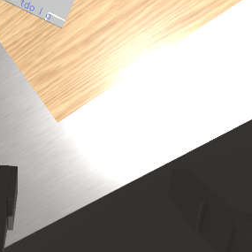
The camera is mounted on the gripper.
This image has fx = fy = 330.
- Camera distance of point (28, 73) (inches)? Roughly is fine. Digits only.
= 15
- I want to know how far point (95, 187) is from the camera. Answer in inches. Roughly is fine. Digits only.
= 18
- What's the distance from my viewpoint to point (64, 79) (inches)? Roughly is fine. Digits only.
= 16
- Now find how far point (67, 0) is from point (64, 79). Answer in inches. Roughly is fine. Digits only.
= 4
- How far is it from point (28, 73) over to point (95, 187) (inches)? Roughly is fine. Digits only.
= 7
- Along the viewing direction, how far away is point (67, 0) (inches)? Roughly is fine. Digits only.
= 14
